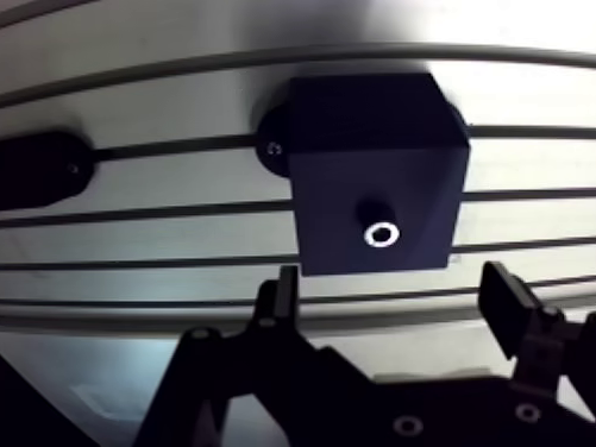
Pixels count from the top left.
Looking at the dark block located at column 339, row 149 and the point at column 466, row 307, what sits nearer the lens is the dark block located at column 339, row 149.
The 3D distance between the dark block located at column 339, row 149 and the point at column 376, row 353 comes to 26.5 centimeters.
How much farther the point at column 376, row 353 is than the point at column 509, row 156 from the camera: 13.5 centimeters.
